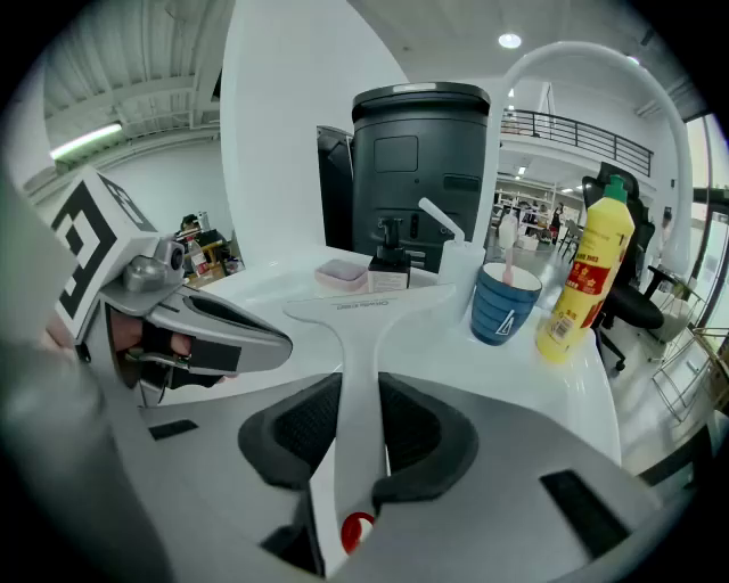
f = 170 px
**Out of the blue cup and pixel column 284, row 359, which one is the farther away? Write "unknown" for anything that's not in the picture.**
the blue cup

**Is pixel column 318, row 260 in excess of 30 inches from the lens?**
no

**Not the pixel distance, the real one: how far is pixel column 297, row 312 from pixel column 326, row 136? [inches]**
about 38.8 inches

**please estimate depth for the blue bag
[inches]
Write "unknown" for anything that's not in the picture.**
unknown

